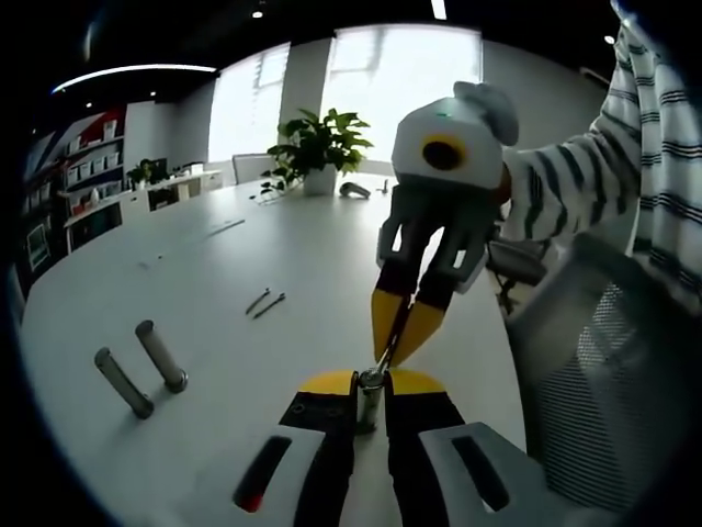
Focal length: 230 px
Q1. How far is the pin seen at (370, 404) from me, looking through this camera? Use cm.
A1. 12.2cm

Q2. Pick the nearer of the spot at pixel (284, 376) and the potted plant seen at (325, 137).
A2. the spot at pixel (284, 376)

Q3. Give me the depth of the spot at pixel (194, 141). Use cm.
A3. 305.4cm

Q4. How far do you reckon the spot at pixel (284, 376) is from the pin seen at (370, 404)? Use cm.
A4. 8.9cm

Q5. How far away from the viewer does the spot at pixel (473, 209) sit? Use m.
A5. 0.149m

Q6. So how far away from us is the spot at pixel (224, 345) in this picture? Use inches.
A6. 7.4in

